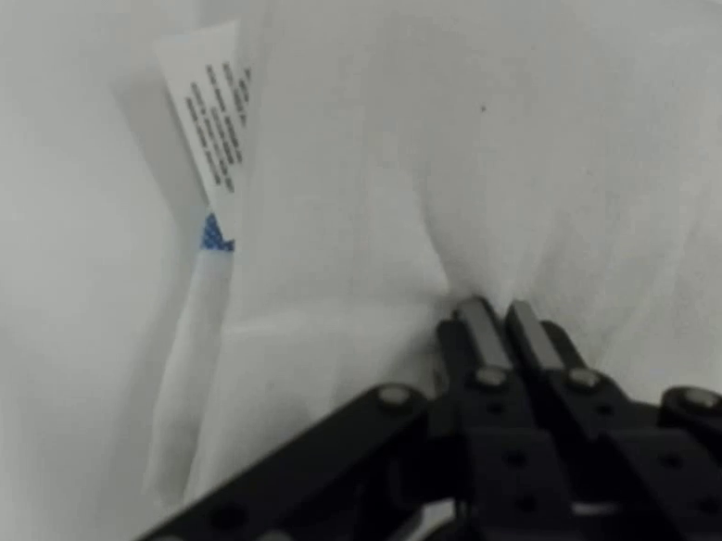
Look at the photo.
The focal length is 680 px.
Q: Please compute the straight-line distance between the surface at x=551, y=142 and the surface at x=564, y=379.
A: 66 mm
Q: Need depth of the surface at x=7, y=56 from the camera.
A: 182 mm
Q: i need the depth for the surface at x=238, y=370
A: 171 mm
